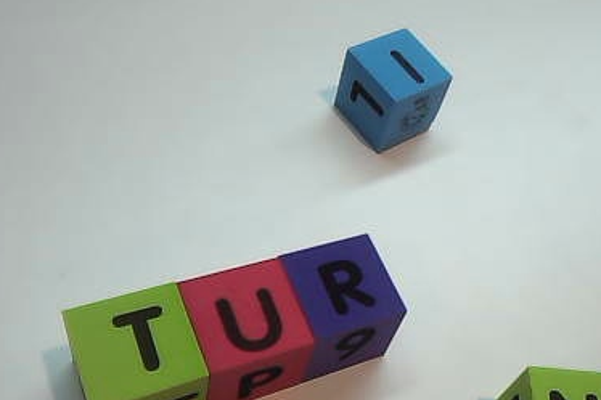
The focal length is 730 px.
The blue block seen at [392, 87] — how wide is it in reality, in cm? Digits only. 6.9
